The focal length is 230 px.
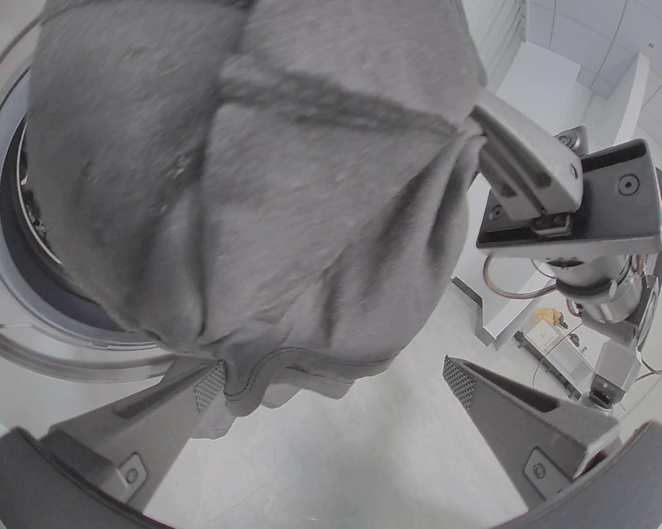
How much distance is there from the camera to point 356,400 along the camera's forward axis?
673mm

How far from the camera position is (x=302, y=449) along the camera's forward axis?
469 mm

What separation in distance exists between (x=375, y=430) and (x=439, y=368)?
0.56m

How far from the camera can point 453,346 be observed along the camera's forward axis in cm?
128.0

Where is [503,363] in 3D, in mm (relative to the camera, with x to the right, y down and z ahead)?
(1325, 791, 1454)

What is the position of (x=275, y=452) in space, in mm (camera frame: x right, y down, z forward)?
(-124, 433, 435)

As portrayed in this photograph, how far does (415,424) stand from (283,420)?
47.3 centimetres

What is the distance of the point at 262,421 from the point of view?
48.2 cm

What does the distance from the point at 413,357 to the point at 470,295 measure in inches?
58.68

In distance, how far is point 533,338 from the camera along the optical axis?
1756 mm

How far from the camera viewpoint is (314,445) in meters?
0.49

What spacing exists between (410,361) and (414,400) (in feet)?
0.69

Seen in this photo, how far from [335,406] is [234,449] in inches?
12.29

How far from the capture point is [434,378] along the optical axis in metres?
0.95

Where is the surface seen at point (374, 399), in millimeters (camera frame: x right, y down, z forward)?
(143, 453, 707)

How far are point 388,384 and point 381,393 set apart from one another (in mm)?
63

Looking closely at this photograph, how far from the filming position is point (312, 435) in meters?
0.51

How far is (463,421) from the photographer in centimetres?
78.4
